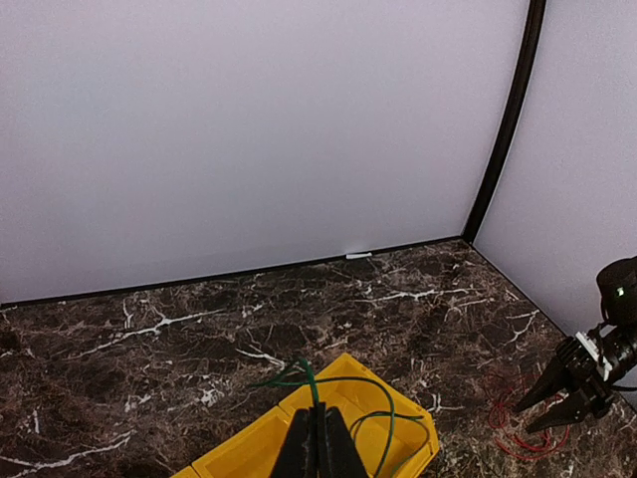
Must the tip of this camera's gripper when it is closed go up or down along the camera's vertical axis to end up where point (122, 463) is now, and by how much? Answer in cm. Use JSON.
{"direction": "down", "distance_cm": 22.4}

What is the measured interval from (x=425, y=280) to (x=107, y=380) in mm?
628

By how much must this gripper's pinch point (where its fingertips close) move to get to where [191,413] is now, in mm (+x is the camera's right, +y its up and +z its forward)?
(-162, -179, 308)

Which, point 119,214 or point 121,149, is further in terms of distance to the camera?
point 119,214

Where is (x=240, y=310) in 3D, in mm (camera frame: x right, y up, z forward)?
(-121, -120, 573)

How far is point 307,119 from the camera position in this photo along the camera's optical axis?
0.56 meters

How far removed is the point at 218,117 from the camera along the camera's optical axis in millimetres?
501

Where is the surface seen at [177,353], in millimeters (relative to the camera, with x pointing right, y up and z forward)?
(-204, -173, 480)

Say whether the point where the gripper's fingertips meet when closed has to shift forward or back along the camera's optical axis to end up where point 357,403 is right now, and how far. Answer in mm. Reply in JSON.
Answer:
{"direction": "forward", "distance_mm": 342}

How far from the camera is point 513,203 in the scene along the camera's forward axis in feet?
2.57

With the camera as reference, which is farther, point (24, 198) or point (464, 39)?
point (464, 39)

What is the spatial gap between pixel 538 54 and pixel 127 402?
1.08 meters

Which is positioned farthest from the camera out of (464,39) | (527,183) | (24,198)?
(527,183)

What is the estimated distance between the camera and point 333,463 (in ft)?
0.21

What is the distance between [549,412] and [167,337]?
0.54 m

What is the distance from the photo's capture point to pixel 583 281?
603mm

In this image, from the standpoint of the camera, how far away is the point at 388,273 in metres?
0.71

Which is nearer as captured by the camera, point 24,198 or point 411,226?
point 24,198

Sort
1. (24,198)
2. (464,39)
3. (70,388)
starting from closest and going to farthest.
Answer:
1. (70,388)
2. (24,198)
3. (464,39)

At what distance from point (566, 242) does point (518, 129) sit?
306 millimetres

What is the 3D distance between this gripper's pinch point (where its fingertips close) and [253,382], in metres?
0.41

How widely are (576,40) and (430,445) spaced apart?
33.35 inches

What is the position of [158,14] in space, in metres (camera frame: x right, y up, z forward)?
(-0.213, 0.317, 0.375)

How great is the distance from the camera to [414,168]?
716 mm

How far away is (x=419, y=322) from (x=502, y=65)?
0.62 m

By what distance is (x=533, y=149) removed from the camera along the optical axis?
0.70 m

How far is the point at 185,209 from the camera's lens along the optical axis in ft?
1.85
